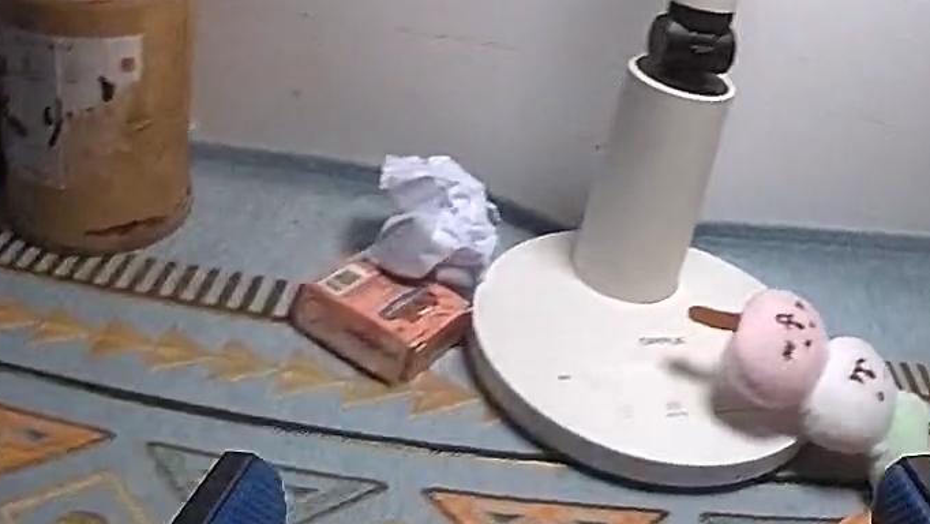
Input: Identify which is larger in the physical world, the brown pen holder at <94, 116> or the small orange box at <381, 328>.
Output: brown pen holder
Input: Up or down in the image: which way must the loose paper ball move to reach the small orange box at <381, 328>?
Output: down
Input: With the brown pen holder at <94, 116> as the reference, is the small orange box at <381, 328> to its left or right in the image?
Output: right
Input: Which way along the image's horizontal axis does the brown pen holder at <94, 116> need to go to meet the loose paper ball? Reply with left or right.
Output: right
